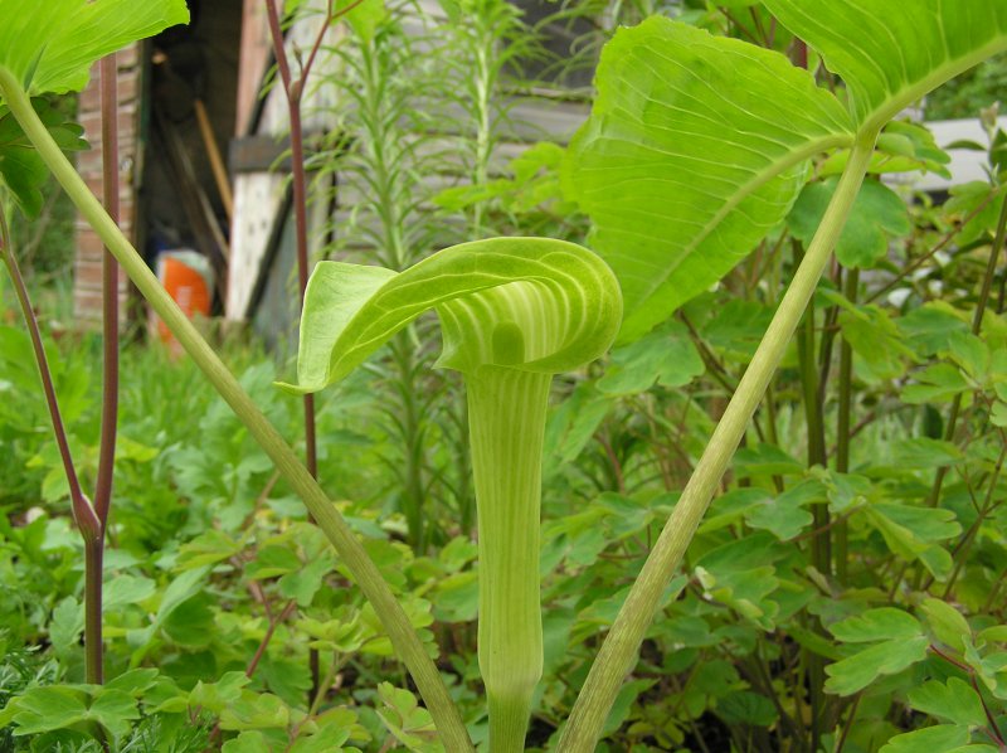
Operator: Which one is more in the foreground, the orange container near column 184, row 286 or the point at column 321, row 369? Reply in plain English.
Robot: The point at column 321, row 369 is the nearer one.
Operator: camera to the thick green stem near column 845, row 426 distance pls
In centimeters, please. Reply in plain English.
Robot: That's 106.9 centimeters.
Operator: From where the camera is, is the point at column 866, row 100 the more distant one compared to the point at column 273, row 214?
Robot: Nope
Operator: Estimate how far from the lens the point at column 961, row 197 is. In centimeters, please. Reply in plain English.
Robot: About 105.5 centimeters from the camera.
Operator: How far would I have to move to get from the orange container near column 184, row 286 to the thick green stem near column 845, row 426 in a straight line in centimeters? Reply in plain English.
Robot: 322.6 centimeters or so.
